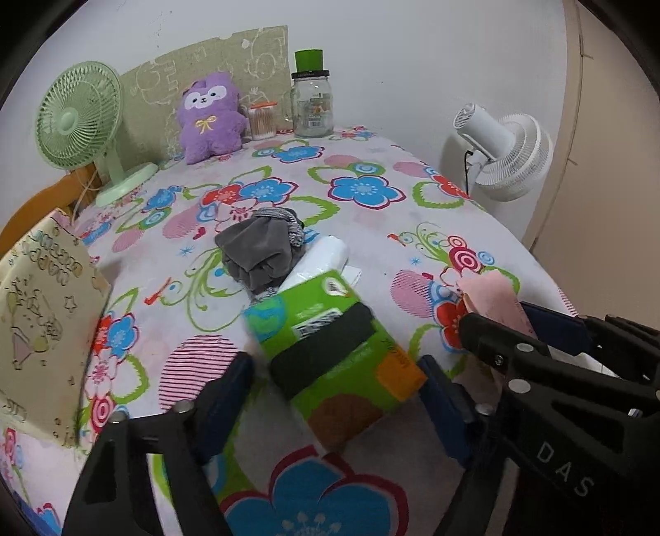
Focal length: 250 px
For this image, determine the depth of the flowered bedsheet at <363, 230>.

20.4 cm

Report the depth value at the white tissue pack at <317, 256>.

15.3 cm

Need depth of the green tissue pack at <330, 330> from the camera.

10.7 cm

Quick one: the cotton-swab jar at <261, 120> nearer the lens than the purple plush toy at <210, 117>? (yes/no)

no

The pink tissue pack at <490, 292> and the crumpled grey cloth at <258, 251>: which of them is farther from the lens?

the crumpled grey cloth

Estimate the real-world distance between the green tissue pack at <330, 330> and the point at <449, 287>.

9.7 cm

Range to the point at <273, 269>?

14.5 cm

